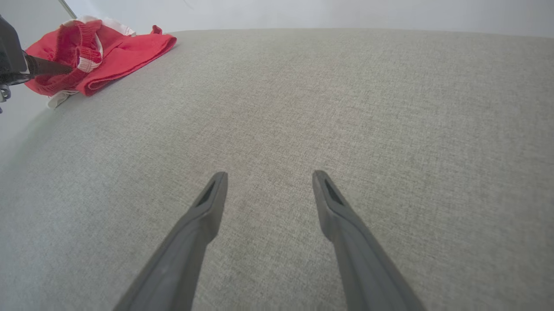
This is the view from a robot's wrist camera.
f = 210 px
how far past the garment at [107, 52] is the pale wall at [303, 13], depth-wise
A. 9 in
B. 4 in
B. 4 in
Who's farther from the camera here, the spot at [447, 211] or the spot at [300, 119]?
A. the spot at [300, 119]
B. the spot at [447, 211]
A. the spot at [300, 119]
Check: the spot at [252, 169] nearer than 10 in to camera?
A. No
B. Yes
B. Yes
Is the spot at [473, 134] farther from the camera than the spot at [412, 14]?
A. Yes
B. No
B. No
What's the z-distance of the spot at [53, 209] from the camera?
A. 4 in
B. 20 in
C. 7 in
D. 12 in
C. 7 in
